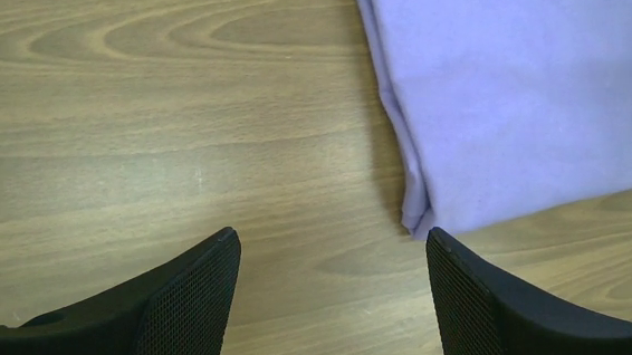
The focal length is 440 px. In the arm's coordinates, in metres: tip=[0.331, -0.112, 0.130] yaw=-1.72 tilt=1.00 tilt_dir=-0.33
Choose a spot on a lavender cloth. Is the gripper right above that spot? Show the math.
Lavender cloth: pixel (514, 24)
Spot straight below the gripper: (285, 233)
Gap right in the image ≈ 0.144 m
Gap up in the image ≈ 0.137 m
Image right, in the arm's axes = (cos(yaw), sin(yaw)) = (cos(-1.72), sin(-1.72)) = (-0.149, -0.989)
Image up, in the arm's axes = (-sin(yaw), cos(yaw)) = (0.989, -0.149)
Move = gap right · image right + gap up · image up = 0.144 · (-0.149, -0.989) + 0.137 · (0.989, -0.149) = (0.114, -0.163) m
Target = tip + move = (0.331, -0.112) + (0.114, -0.163) = (0.445, -0.275) m
Distance to move = √(0.114² + (-0.163)²) = 0.199 m
Lined up (within 0.02 m)? 0.199 ≥ 0.02, so no
